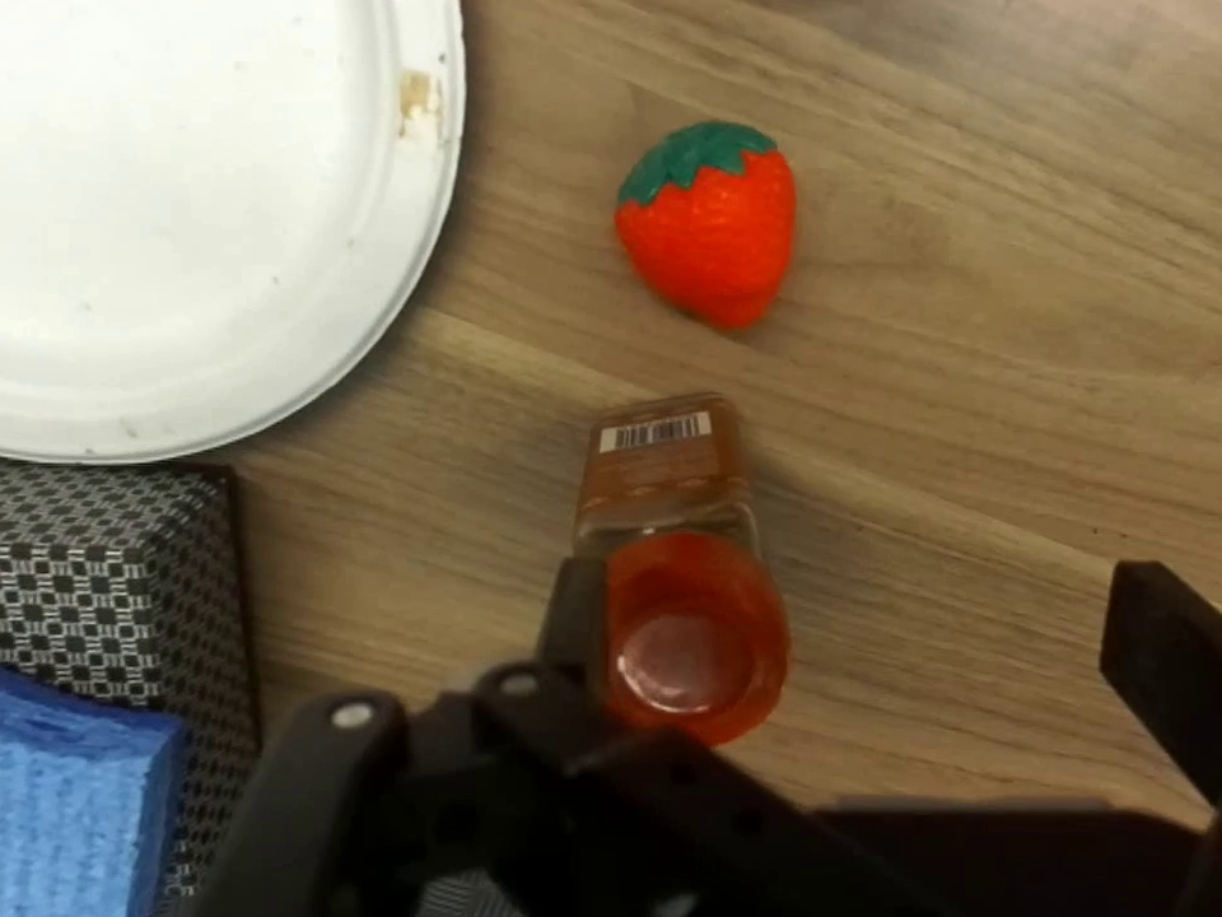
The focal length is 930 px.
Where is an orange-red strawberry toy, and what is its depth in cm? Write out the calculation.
Position in the image: (717, 229)
Endpoints: (667, 302), (754, 128)
Apparent size = sqrt((754 - 667)^2 + (302 - 128)^2) = 195 px
Actual size: about 4.6 cm
Depth = focal length * actual size / apparent size = 930 * 4.6 / 195 = 21.9 cm
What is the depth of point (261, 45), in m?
0.236
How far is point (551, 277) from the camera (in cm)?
26.2
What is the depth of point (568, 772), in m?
0.094
